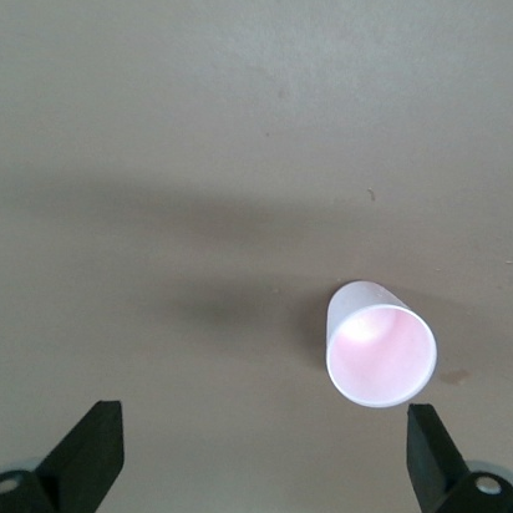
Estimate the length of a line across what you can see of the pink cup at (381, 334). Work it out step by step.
True size ≈ 8.7 cm
Opposite edges: (381, 287), (381, 406)
Size in pixels = 406 − 287 = 119 px
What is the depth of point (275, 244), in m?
0.39
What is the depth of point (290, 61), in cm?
35.6
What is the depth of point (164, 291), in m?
0.39
